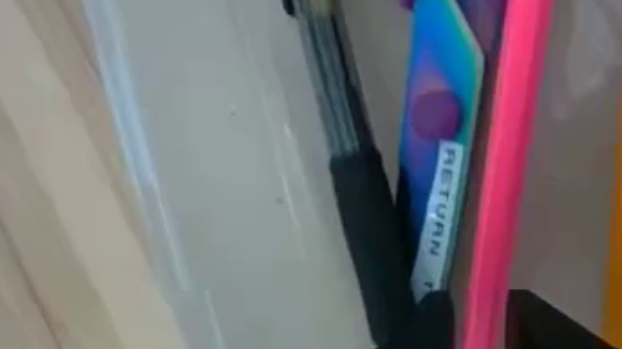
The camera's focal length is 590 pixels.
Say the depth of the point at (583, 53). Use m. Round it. Around 0.10 meters.
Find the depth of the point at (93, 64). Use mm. Around 177 millimeters.
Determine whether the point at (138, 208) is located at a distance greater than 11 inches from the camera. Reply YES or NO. NO.
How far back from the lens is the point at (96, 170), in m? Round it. Around 0.18 meters.
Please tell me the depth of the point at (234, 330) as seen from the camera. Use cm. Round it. Around 16 centimeters.
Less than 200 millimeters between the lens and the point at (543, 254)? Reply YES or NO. YES.
